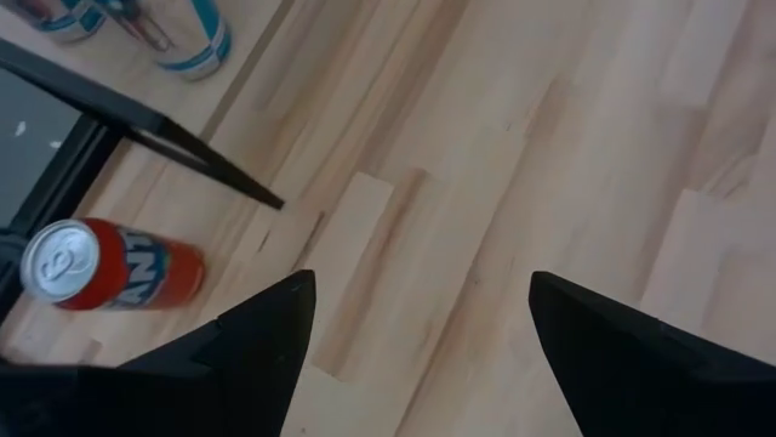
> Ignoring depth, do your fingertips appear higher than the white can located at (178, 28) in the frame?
no
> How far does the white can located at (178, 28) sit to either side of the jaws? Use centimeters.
12 to the left
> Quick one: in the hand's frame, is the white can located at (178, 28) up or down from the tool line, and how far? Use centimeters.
8 up
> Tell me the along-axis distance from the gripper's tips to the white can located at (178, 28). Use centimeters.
13
